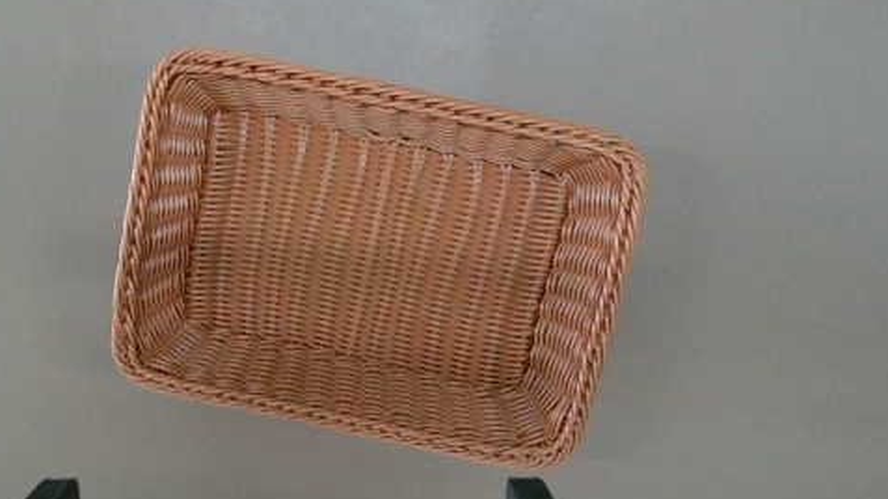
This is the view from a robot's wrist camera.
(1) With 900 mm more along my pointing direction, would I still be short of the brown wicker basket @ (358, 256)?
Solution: no
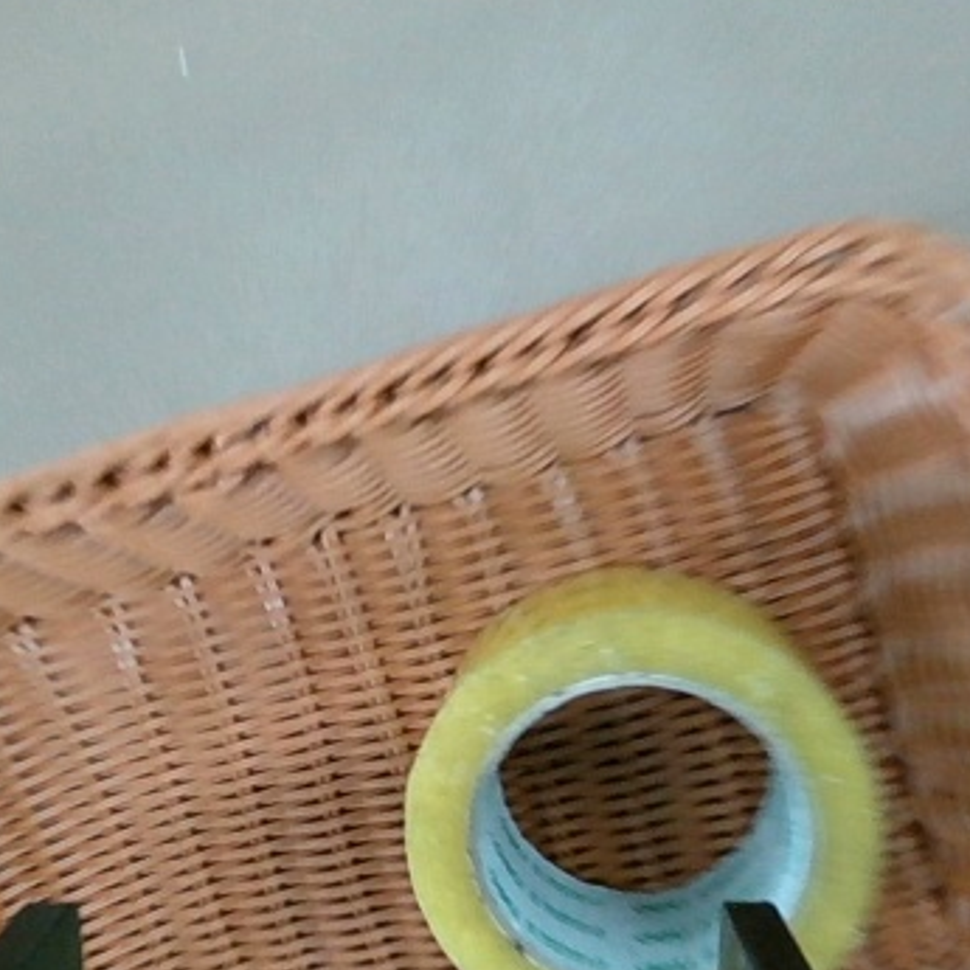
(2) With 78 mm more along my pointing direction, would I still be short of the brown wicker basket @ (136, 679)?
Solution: yes
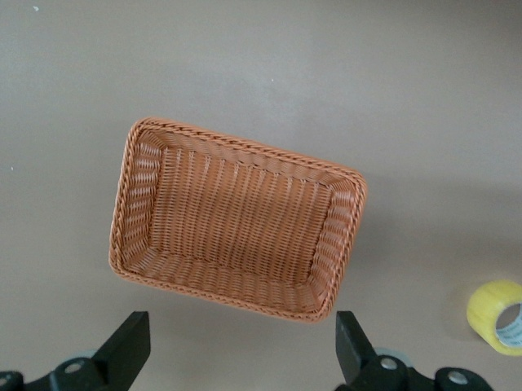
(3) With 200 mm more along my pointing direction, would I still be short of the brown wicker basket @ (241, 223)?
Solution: yes
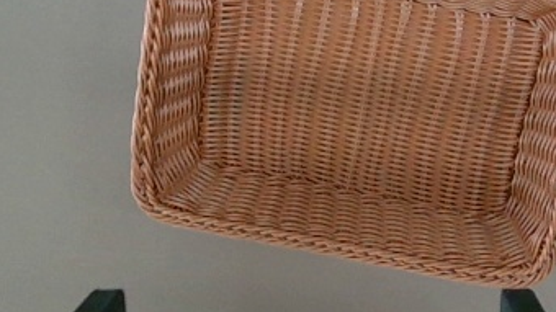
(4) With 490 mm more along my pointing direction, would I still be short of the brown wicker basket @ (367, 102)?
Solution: no
